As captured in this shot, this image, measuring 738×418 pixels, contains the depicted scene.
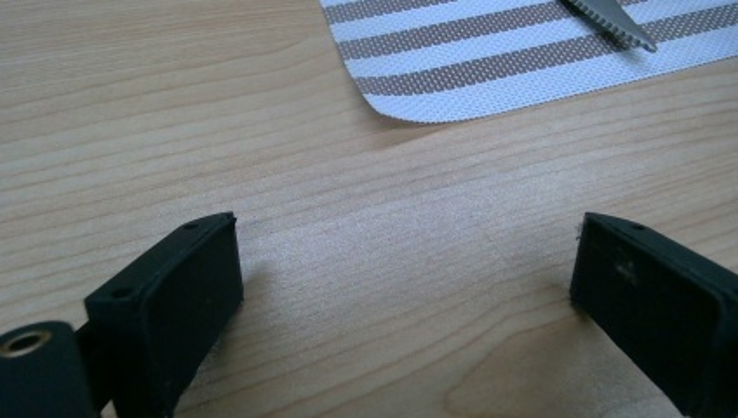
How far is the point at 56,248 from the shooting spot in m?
0.102

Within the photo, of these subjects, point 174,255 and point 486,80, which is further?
point 486,80

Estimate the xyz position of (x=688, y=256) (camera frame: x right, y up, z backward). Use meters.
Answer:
(0.055, -0.008, -0.064)

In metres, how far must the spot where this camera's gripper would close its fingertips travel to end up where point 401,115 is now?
0.037

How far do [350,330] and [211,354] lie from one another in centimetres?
3.4

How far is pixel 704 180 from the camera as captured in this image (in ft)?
0.382

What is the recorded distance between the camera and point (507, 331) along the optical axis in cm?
9.4

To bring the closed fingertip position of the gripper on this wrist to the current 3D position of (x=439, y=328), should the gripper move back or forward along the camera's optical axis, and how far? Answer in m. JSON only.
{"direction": "back", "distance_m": 0.018}

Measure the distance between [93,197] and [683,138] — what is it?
0.187m

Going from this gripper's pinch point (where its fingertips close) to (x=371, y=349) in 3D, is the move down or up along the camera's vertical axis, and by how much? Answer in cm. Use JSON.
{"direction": "down", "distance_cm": 2.8}

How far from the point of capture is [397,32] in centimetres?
14.4

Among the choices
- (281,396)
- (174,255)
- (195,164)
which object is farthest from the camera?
(195,164)

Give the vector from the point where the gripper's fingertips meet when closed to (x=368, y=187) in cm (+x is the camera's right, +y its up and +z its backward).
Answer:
(-1.1, 1.3, -0.1)

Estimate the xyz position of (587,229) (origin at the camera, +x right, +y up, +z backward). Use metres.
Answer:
(0.048, -0.004, -0.082)

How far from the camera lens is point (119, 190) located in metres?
0.111

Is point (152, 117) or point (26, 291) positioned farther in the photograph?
point (152, 117)

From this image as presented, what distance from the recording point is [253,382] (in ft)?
0.289

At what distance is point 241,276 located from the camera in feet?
0.304

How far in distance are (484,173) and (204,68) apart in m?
0.104

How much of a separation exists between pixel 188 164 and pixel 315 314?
0.202 ft

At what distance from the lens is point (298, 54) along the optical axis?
138mm

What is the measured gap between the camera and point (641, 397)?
88 mm

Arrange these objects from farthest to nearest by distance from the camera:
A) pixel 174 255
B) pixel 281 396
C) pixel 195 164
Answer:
pixel 195 164
pixel 281 396
pixel 174 255

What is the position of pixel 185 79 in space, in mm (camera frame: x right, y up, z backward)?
(-64, 46, -132)

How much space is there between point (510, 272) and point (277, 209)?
67 mm

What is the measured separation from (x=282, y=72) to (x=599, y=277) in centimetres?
11.5

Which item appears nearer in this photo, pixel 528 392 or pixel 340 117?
pixel 528 392
